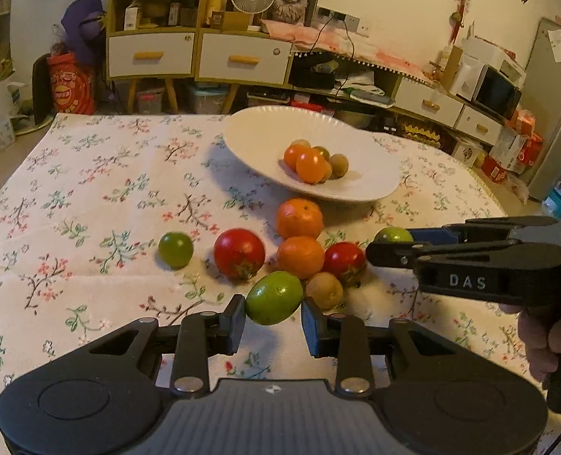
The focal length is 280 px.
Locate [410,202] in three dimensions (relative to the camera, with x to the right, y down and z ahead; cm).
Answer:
(17.3, -3.5, 34.9)

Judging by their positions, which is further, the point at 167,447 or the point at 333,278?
the point at 333,278

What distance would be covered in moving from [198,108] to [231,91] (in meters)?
0.167

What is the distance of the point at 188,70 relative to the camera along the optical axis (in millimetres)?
983

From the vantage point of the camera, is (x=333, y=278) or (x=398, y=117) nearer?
(x=333, y=278)

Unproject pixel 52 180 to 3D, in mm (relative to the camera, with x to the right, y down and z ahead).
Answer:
(-265, -58, 246)

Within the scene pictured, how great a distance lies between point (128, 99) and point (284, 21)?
32.09 inches

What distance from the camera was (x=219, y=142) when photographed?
1.163 ft

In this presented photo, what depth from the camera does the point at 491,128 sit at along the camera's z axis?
1364mm

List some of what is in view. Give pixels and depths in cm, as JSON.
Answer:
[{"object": "small green tomato", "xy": [175, 244], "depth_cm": 20.1}, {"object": "brownish fruit", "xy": [325, 290], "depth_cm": 20.2}, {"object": "plate", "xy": [376, 176], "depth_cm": 32.1}]

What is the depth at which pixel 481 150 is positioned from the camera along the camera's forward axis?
149.1cm

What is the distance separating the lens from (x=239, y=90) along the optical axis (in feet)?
3.742

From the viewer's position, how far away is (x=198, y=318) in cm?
9.7

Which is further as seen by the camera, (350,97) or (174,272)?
(350,97)

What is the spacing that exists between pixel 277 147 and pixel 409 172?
0.216 metres

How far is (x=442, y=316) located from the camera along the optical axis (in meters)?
0.219

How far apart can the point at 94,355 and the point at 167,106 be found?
130.3cm

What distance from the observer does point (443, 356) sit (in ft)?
0.211
